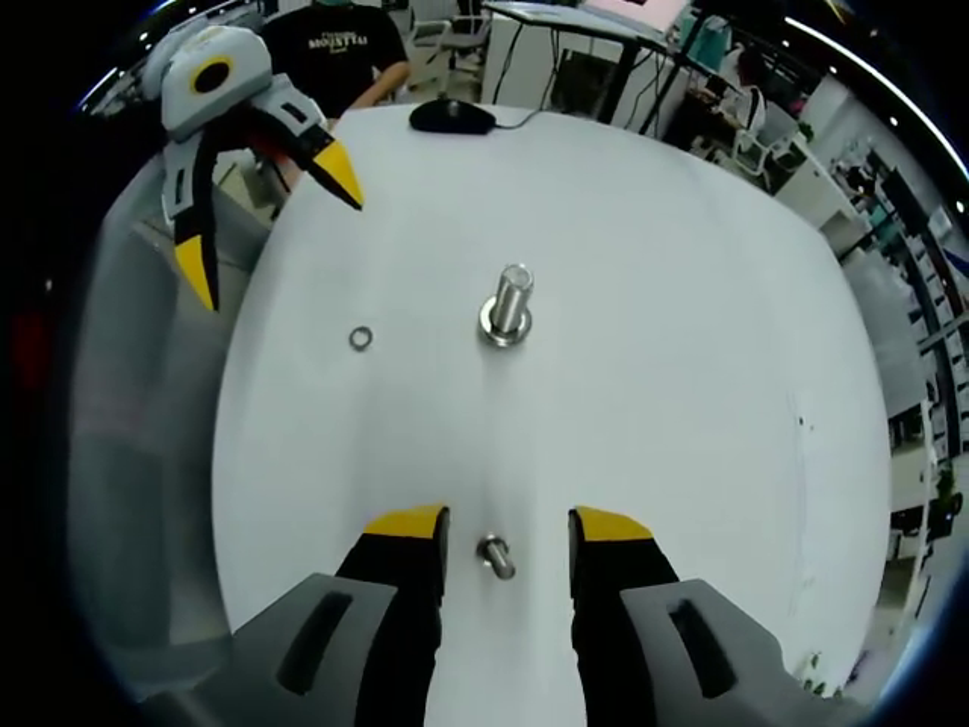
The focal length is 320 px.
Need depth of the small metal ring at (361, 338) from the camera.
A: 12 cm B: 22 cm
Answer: B
